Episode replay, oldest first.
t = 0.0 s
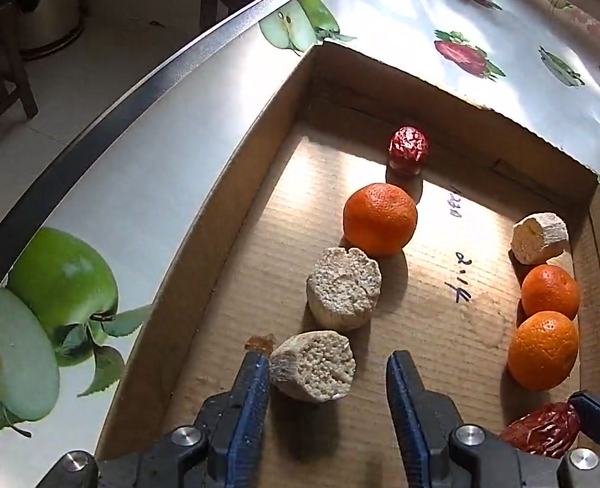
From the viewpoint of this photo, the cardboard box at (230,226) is fifteen centimetres away.
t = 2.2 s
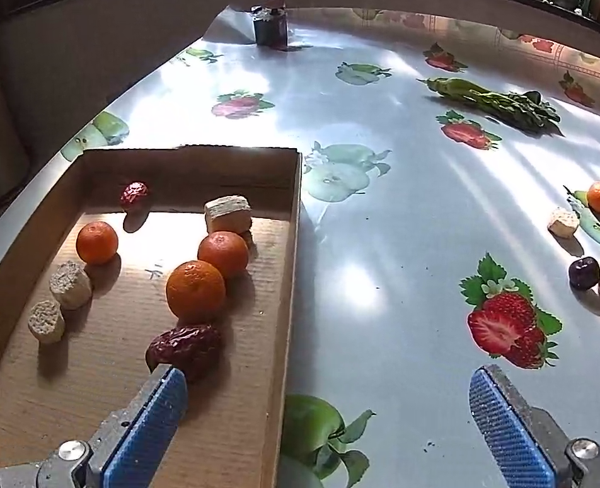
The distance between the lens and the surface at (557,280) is twenty-five centimetres.
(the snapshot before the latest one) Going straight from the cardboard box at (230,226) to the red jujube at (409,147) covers ten centimetres.
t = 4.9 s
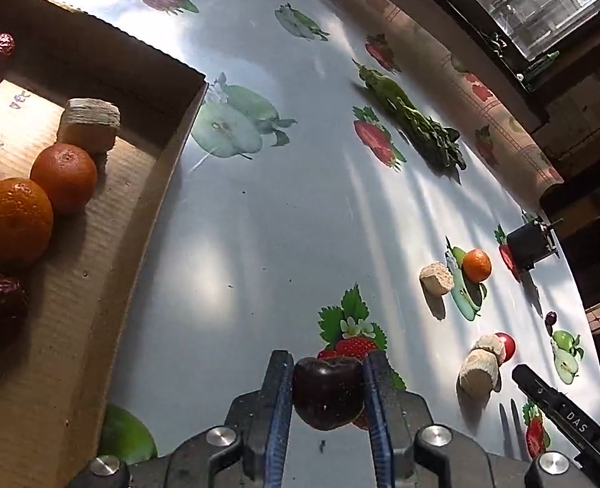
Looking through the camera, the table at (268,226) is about twenty-four centimetres away.
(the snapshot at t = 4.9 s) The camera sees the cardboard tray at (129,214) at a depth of eighteen centimetres.
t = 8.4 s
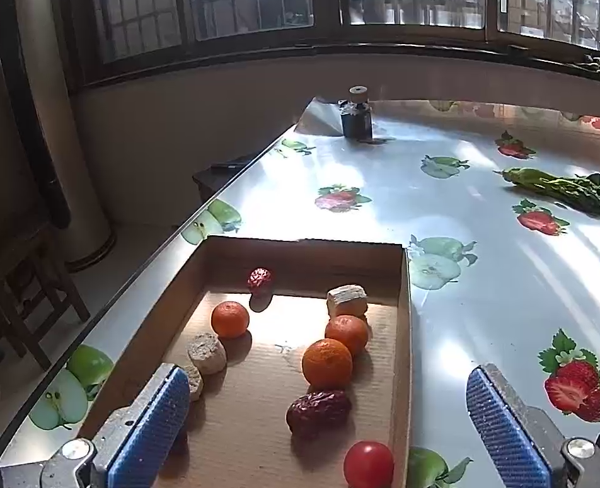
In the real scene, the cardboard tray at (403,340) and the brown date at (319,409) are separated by eight centimetres, point to point.
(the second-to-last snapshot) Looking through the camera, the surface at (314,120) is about thirty-three centimetres away.
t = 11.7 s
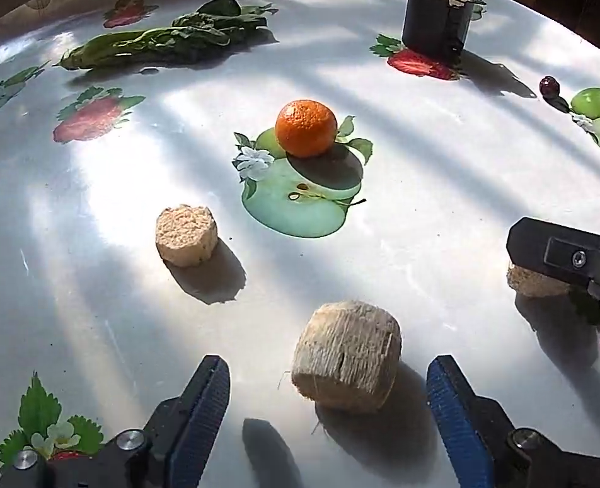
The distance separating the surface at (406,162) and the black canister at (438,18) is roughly sixteen centimetres.
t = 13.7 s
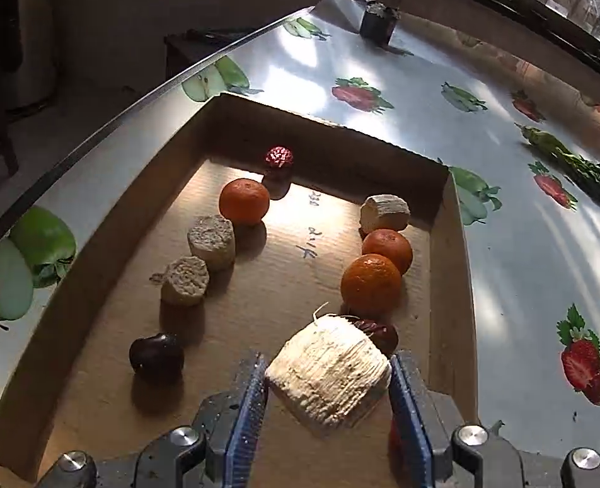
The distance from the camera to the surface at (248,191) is twenty-four centimetres.
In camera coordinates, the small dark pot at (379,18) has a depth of fifty-six centimetres.
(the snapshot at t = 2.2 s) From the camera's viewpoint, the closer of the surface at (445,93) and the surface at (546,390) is the surface at (546,390).
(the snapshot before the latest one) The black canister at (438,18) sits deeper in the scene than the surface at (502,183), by seven centimetres.
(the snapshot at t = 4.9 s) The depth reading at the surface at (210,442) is eight centimetres.
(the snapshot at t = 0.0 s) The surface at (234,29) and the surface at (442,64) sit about seventeen centimetres from each other.
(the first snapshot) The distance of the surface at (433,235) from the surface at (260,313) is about nine centimetres.
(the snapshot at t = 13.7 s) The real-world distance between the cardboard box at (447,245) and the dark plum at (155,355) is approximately twenty centimetres.
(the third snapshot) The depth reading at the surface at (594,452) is eighteen centimetres.
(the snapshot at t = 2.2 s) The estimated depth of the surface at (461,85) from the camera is forty-four centimetres.
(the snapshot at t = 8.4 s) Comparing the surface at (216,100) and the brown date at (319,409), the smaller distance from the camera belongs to the brown date at (319,409).
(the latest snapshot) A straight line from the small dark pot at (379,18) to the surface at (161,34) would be one hundred twenty-one centimetres long.
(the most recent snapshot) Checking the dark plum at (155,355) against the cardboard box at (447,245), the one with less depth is the dark plum.
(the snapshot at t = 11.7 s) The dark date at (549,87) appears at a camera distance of twenty-five centimetres.
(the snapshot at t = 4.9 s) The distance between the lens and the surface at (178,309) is eighteen centimetres.
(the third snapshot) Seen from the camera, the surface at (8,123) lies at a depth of fifteen centimetres.
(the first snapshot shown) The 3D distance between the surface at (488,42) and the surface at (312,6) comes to twenty-two centimetres.
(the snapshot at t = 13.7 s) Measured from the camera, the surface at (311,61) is forty-seven centimetres away.
